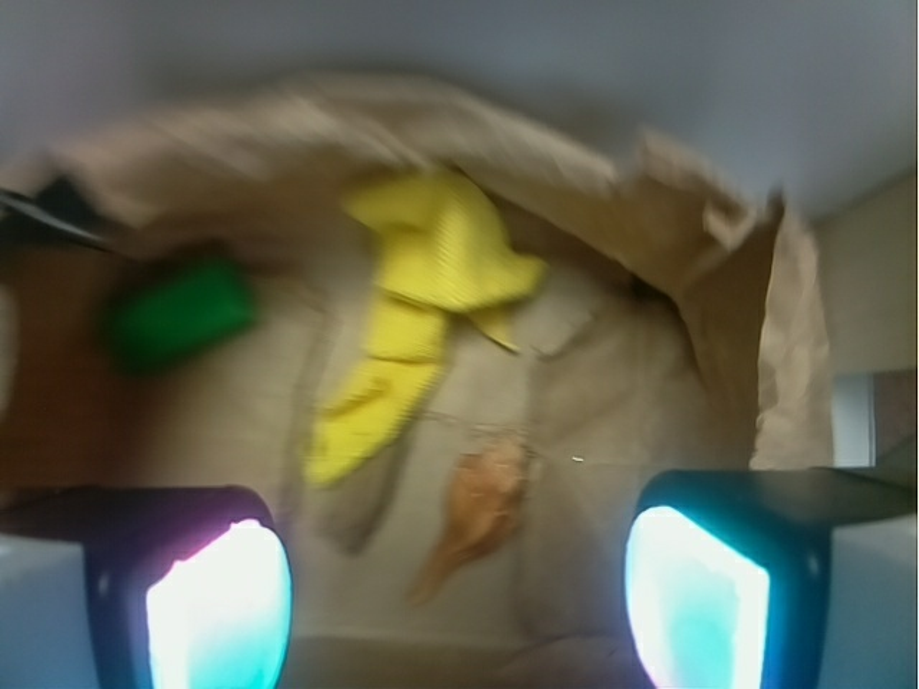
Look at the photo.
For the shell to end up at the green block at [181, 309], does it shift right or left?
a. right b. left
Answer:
b
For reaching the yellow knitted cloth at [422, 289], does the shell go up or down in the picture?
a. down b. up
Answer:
b
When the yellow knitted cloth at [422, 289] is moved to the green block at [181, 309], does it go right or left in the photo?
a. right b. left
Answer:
b
